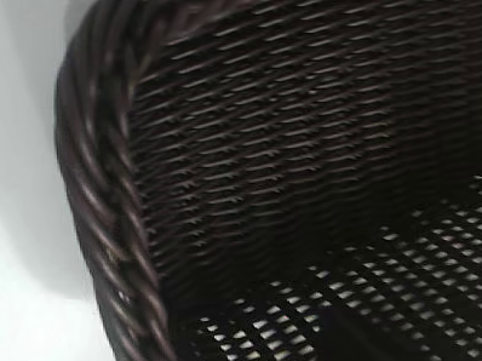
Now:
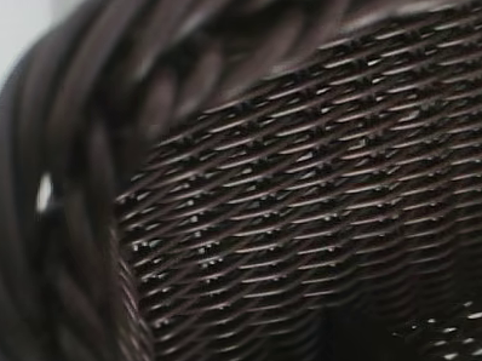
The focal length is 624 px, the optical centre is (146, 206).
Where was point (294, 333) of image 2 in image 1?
[249, 245]
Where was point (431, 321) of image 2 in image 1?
[355, 243]
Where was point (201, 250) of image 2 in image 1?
[178, 179]
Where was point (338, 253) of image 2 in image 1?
[279, 182]
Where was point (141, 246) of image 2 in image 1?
[132, 175]
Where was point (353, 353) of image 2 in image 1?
on the gripper
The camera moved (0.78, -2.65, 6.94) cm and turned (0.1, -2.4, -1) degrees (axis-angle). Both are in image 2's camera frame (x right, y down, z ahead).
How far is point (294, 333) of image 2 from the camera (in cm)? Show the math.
Match in image 1: (249, 245)
Lens distortion: small
With the camera's turn undone = (249, 245) rotated by (-0.1, 2.4, 1) degrees = (275, 248)
Shift in y = 248 - 333 = -85 px
Pixels from centre = 248 - 206 = 42 px
Depth = (focal length * move down - pixels from centre * move ahead) / shift = (624 * (-2.65) - 42 * 6.94) / (-85) = (-1653.6 - 291.48) / (-85) = -1945.08 / (-85) = 22.9 cm
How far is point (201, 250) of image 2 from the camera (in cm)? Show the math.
Match in image 1: (178, 179)
Lens distortion: small
With the camera's turn undone = (178, 179) rotated by (-0.1, 2.4, 1) degrees = (205, 181)
Shift in y = 181 - 250 = -69 px
Pixels from centre = 181 - 206 = -25 px
Depth = (focal length * move down - pixels from centre * move ahead) / shift = (624 * (-2.65) - (-25) * 6.94) / (-69) = (-1653.6 - (-173.5)) / (-69) = -1480.1 / (-69) = 21.5 cm
